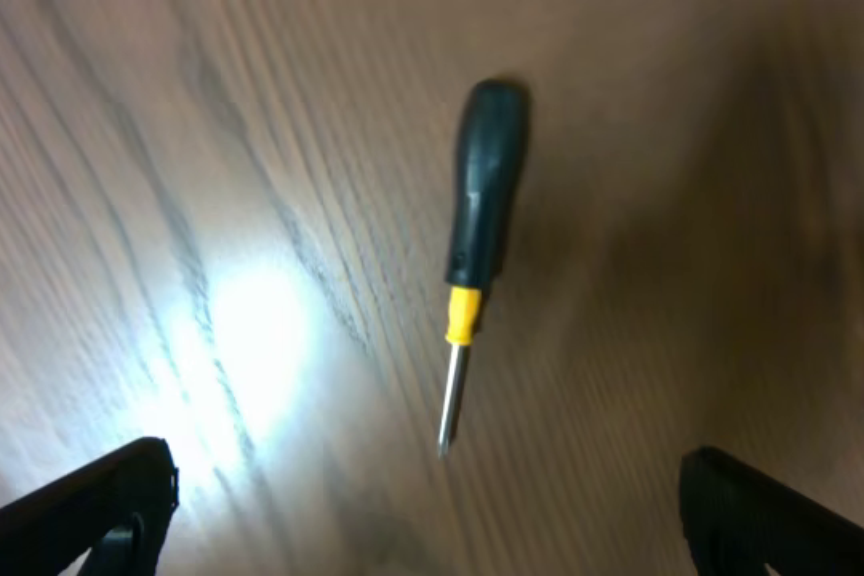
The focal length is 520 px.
tool-frame planar gripper move to the screwdriver located at <495, 117> = right: 0.025 m, up: 0.045 m
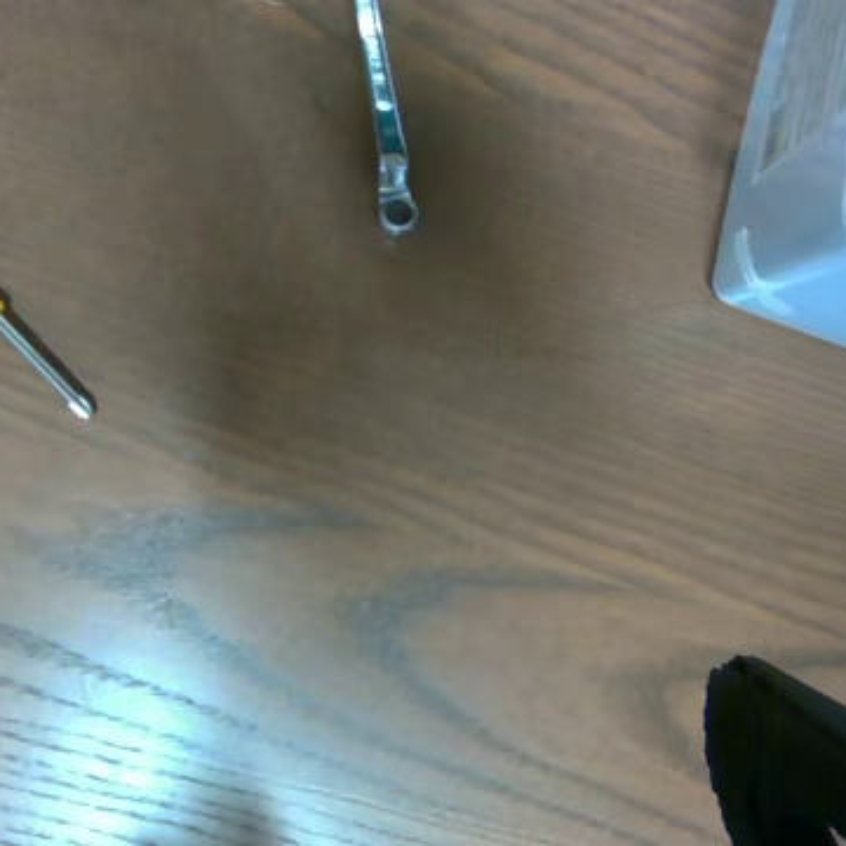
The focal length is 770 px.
tool-frame planar gripper move to the shiny metal wrench located at <398, 210> = right: 0.024 m, up: 0.016 m
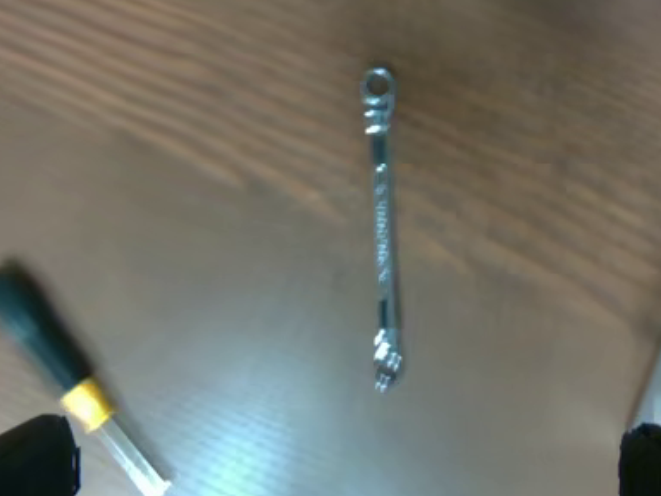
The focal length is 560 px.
tool-frame planar gripper move to the shiny metal wrench located at <377, 83> = right: 0.016 m, up: 0.022 m
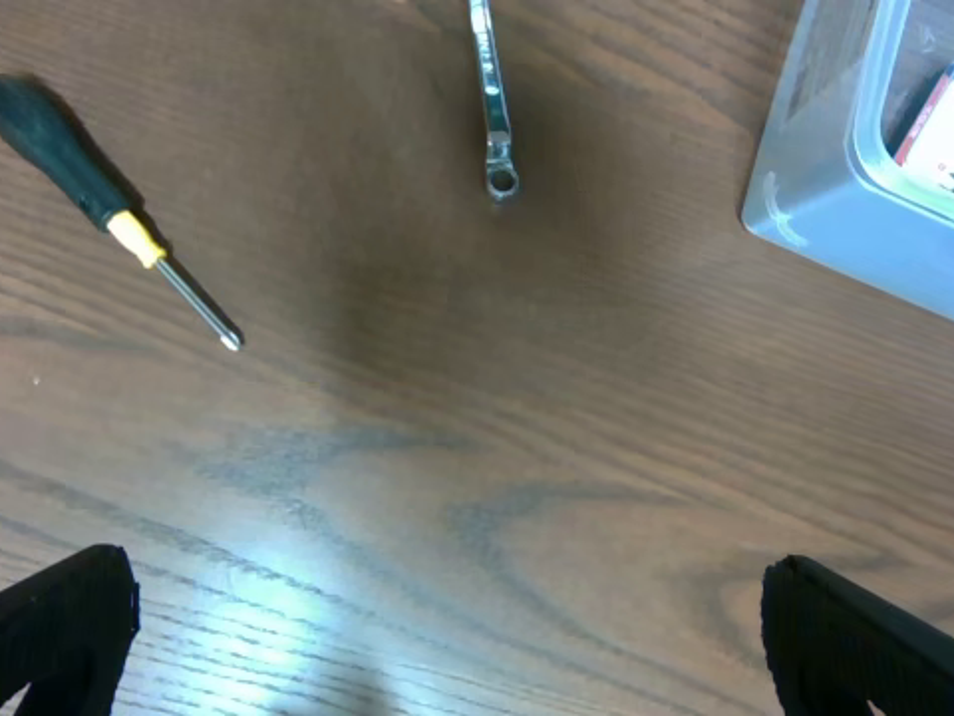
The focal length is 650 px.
tool-frame planar gripper move to the screwdriver located at <24, 110> = left: 0.174 m, up: 0.048 m
